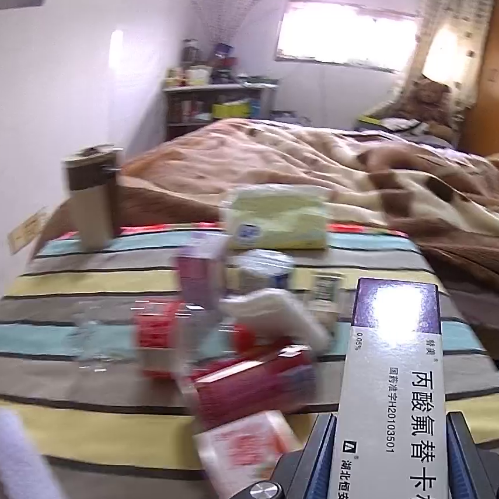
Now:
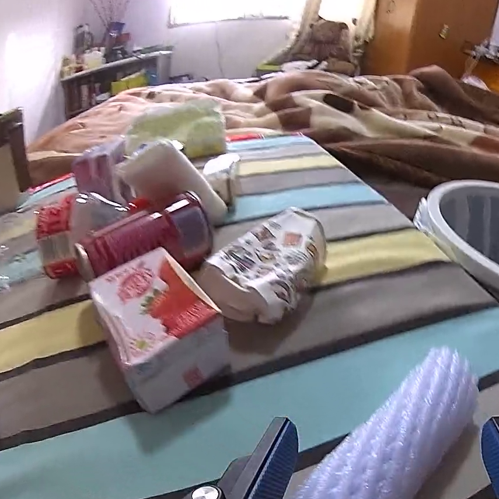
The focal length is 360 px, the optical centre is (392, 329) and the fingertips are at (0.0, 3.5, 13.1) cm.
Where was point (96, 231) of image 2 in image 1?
[204, 376]
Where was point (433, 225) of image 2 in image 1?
out of view
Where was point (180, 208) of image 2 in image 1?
[288, 362]
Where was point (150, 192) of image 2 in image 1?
[258, 330]
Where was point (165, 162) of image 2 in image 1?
[276, 314]
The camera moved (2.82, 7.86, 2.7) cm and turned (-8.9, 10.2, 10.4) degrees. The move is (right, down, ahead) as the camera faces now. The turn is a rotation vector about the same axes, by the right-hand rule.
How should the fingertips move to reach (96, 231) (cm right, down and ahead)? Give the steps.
Same point in image 1: (204, 376)
Lens distortion: too large to triangulate
Depth by eye ≈ 15.0 cm
Right of the camera ≈ -17.3 cm
Down from the camera ≈ -5.7 cm
Offset = (right, down, depth) - fingertips = (-17.3, -5.7, 15.0) - (0.0, 3.5, 13.1) = (-17.3, -9.2, 1.9) cm
Between the fingers? no
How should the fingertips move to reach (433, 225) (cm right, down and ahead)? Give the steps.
Same point in image 1: out of view, so can't triangulate
Depth by eye ≈ 30.3 cm
Right of the camera ≈ 3.5 cm
Down from the camera ≈ -9.0 cm
Offset = (right, down, depth) - fingertips = (3.5, -9.0, 30.3) - (0.0, 3.5, 13.1) = (3.5, -12.5, 17.2) cm
Between the fingers? no
